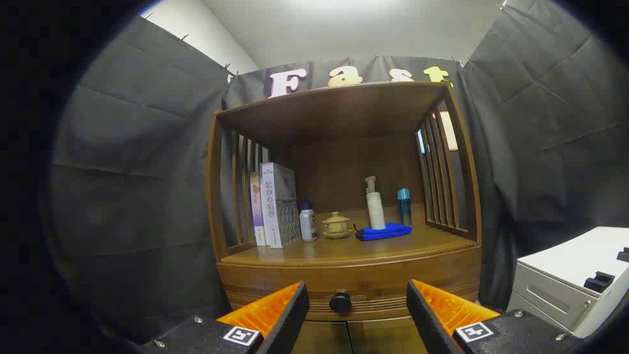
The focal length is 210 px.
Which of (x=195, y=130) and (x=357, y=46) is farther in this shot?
(x=357, y=46)

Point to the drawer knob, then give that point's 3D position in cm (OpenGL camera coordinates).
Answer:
[340,302], at (3.3, -23.3, -28.5)

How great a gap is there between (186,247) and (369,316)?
2.832 ft

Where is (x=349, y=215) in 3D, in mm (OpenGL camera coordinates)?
(115, -146, -684)

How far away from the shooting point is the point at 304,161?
753mm

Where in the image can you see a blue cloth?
(384, 232)

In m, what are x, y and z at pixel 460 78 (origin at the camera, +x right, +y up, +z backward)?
(1.124, 0.982, -1.244)

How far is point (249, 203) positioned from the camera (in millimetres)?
574

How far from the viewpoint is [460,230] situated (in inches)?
14.26

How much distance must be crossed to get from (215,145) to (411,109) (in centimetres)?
49.4

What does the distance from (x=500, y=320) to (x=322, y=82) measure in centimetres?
175.8

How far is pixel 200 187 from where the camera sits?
0.986 m

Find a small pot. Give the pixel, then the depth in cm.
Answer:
(336, 224), 56.6 cm

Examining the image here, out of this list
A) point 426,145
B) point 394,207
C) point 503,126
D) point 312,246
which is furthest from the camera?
point 503,126

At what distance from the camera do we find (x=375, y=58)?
1499mm

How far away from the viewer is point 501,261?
27.90 inches

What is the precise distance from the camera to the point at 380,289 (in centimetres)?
30.7

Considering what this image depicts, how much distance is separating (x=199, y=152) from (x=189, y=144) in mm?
83

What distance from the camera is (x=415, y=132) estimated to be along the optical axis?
2.171ft

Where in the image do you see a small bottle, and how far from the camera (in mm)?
[308,223], 571 mm

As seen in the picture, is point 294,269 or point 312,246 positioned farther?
point 312,246
